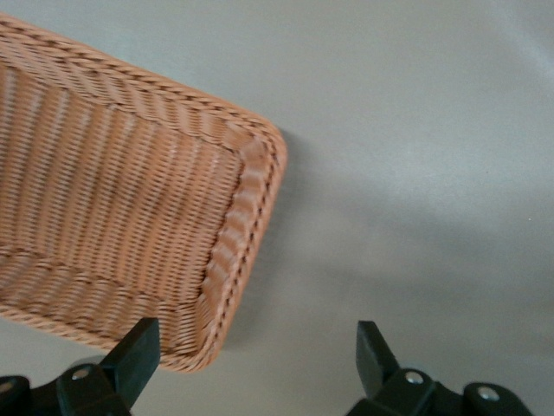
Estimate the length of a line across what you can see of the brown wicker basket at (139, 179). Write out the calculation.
Real span ≈ 24.2 cm
Opposite edges: (61, 334), (149, 72)
Apparent span = √((149 − 61)² + (334 − 72)²) = 276 px
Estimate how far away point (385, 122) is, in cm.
33.3
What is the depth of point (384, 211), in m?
0.351
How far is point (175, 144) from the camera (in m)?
0.324
